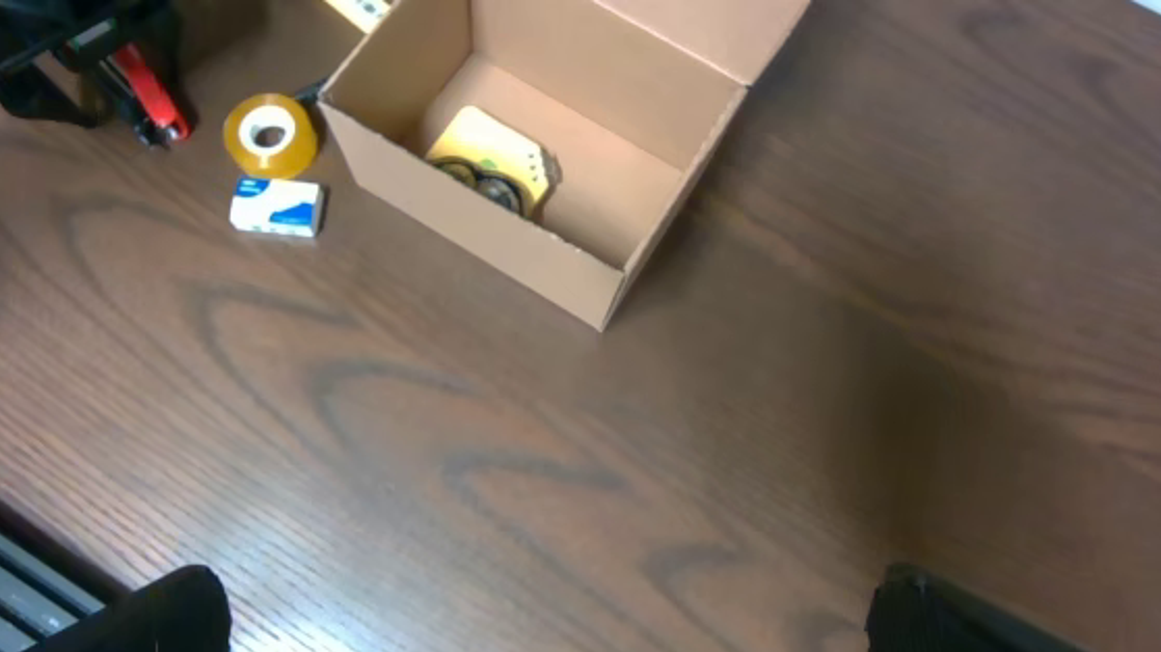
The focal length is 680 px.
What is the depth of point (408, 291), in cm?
43.4
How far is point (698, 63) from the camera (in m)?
0.373
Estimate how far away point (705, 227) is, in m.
0.455
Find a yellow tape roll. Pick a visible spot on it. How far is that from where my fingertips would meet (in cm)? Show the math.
Where the fingertips would meet: at (536, 618), depth ≈ 9.5 cm
Yellow tape roll: at (268, 133), depth ≈ 44.6 cm
Forward = object depth - fingertip depth = 44.6 - 9.5 = 35.1 cm
Right of the fingertips ≈ -17.9 cm
Down from the fingertips ≈ -19.3 cm
Total distance = sqrt(forward^2 + right^2 + down^2) = sqrt(35.1^2 + (-17.9)^2 + (-19.3)^2) = 43.9 cm
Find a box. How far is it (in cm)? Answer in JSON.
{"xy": [615, 75], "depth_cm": 42.1}
